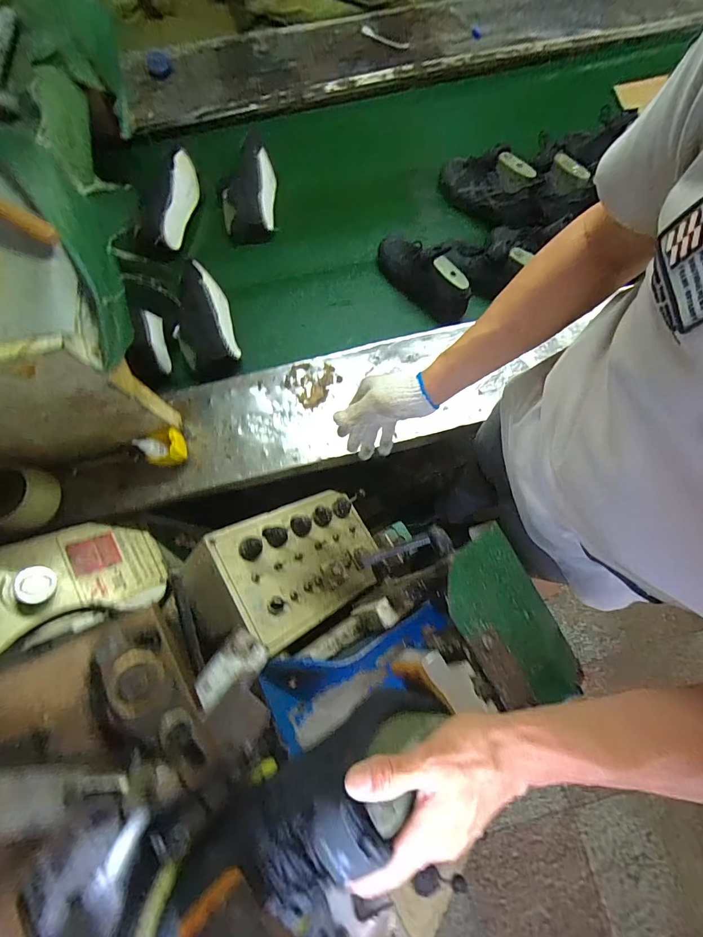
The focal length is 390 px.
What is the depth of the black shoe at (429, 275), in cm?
89.2
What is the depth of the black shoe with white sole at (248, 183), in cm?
98.3
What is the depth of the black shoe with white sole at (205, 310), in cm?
86.7
